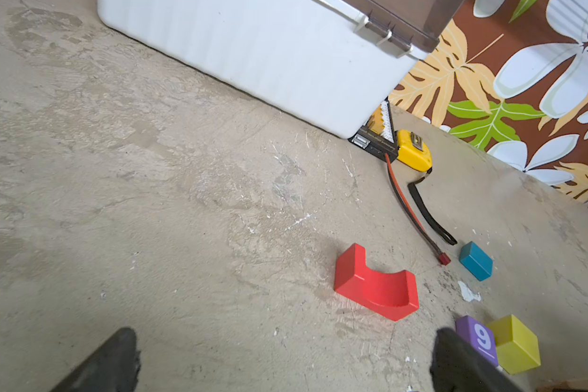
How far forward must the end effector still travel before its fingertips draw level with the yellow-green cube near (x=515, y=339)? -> approx. 0.120m
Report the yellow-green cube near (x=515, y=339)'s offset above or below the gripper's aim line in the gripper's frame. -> down: 0.161m
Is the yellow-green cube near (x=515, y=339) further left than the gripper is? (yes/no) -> no
